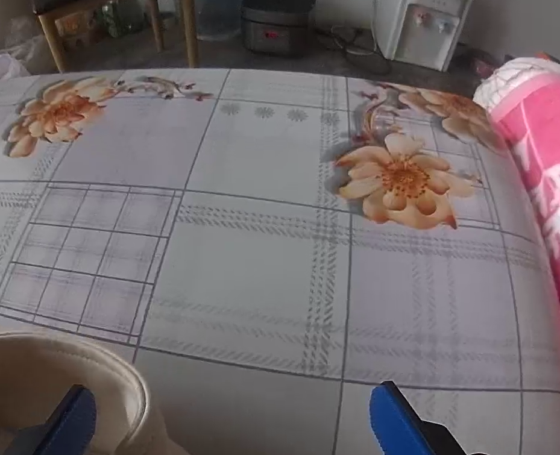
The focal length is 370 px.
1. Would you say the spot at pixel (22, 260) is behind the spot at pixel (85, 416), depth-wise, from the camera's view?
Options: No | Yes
Yes
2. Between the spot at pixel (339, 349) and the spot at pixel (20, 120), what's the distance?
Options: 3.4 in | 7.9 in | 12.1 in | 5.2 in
12.1 in
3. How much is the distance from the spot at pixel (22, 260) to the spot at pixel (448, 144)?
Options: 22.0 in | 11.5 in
11.5 in
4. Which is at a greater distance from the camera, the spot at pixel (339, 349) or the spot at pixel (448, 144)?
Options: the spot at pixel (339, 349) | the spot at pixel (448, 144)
the spot at pixel (448, 144)
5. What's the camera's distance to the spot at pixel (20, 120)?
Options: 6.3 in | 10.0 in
10.0 in
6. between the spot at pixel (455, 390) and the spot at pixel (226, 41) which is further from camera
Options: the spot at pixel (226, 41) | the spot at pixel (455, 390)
the spot at pixel (226, 41)
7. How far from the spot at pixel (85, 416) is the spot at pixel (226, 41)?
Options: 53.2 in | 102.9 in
53.2 in
